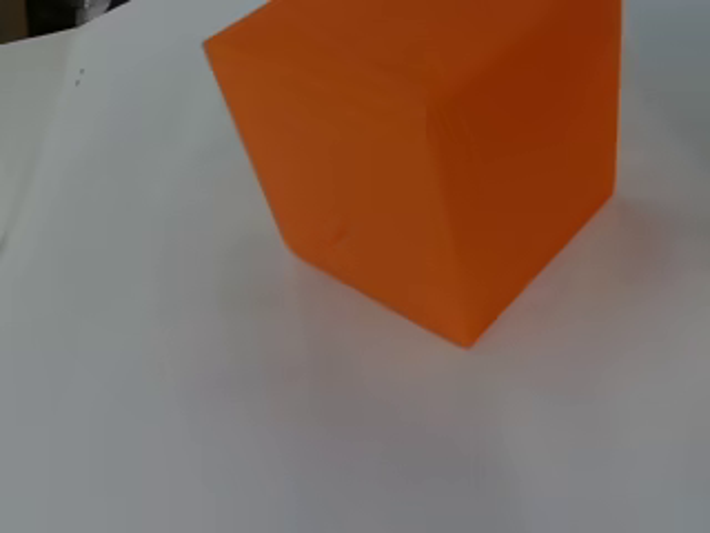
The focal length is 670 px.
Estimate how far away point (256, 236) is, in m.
0.321
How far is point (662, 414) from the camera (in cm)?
21.7
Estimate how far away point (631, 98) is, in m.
0.335
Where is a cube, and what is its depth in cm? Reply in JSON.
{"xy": [433, 156], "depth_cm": 20.1}
